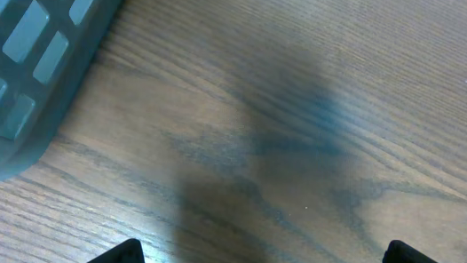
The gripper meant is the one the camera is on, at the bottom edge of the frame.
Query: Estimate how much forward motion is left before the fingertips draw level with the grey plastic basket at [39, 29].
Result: 7.2 centimetres
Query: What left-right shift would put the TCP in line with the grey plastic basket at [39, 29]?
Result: left by 10.1 centimetres
